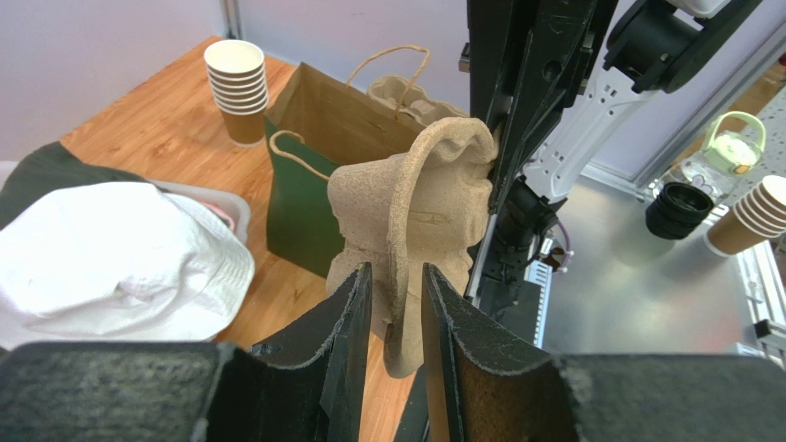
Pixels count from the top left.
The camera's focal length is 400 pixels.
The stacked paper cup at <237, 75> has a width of 8.5 cm.
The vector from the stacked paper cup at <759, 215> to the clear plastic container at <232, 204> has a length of 88.8 cm.
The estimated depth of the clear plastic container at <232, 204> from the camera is 54.1 cm.
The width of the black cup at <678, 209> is 8.6 cm.
